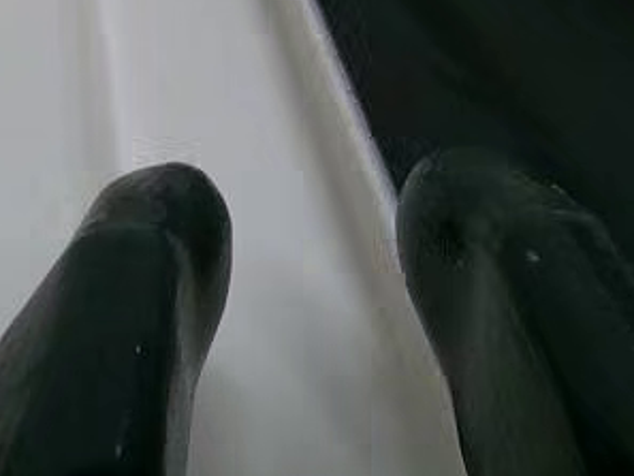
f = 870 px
Relative to the camera, pixel (131, 312) sits at a depth of 6.7 centimetres.
Of pixel (246, 109) and pixel (539, 238), the shallower in depth is pixel (539, 238).
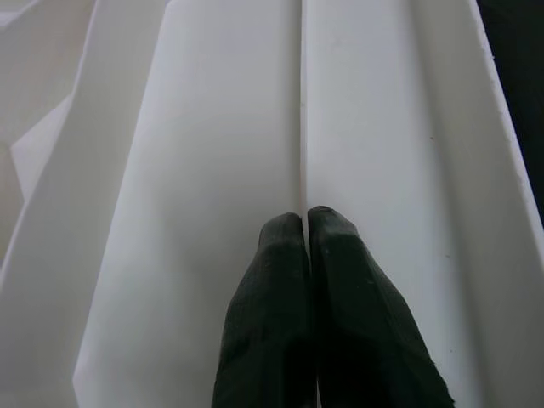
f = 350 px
Relative to the camera, pixel (377, 71) sits at a depth of 14.3 centimetres.
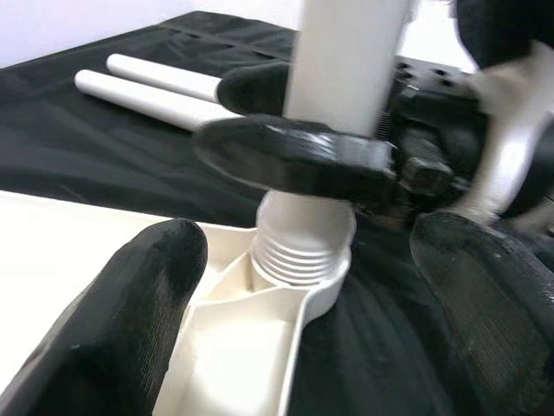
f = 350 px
Relative to the camera, pixel (460, 242) sits at a depth of 7.9 centimetres.
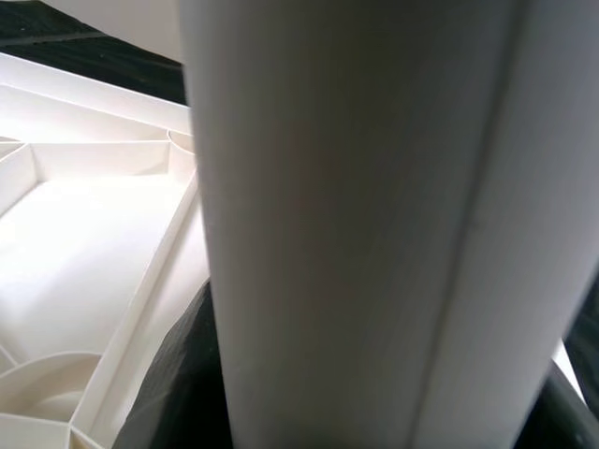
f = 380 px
Relative to the camera, pixel (547, 94) sits at a depth of 4.4 centimetres.
